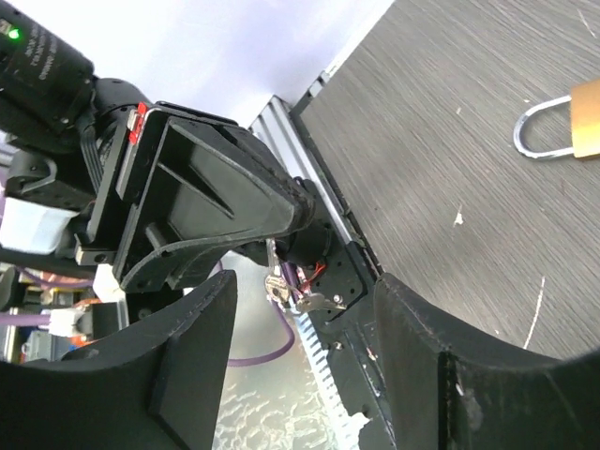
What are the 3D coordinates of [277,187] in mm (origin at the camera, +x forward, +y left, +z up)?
(164, 9, 15)

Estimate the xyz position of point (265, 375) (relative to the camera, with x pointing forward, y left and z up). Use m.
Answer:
(0.541, 0.045, -0.201)

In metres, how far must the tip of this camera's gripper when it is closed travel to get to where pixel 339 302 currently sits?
0.335

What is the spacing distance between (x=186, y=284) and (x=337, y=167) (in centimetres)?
34.7

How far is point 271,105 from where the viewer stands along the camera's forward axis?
0.713m

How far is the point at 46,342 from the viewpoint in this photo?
3.422 metres

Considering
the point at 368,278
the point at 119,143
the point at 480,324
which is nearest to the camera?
the point at 119,143

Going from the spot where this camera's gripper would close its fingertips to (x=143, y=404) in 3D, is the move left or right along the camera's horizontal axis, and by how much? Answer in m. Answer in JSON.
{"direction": "left", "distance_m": 0.027}

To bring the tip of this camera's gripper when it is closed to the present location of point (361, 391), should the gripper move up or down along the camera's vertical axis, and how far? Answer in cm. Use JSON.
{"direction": "down", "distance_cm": 15.7}

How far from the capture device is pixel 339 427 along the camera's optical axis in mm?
433

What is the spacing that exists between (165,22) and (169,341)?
23.56 inches

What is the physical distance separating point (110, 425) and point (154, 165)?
15.4cm

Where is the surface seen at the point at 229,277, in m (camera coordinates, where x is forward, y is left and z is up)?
(0.135, 0.023, -0.017)

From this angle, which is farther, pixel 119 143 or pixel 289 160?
pixel 289 160

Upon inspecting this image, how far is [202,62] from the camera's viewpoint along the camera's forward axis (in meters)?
0.630

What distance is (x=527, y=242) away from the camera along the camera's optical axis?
1.134 feet

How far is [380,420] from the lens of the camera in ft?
1.316

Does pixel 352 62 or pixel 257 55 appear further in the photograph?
pixel 257 55

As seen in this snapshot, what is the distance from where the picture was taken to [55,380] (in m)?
0.046

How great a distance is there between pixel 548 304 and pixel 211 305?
31.1 cm

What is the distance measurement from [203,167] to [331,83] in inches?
18.27

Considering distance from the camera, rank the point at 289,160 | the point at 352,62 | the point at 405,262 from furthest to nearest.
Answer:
the point at 289,160
the point at 352,62
the point at 405,262

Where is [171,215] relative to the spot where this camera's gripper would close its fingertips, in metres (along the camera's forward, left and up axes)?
(0.063, 0.068, 0.025)

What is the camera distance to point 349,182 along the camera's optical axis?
526mm

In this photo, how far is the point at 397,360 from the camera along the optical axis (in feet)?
0.362

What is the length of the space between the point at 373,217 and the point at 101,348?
16.62 inches

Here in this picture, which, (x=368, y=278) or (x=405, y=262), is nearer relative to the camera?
(x=405, y=262)
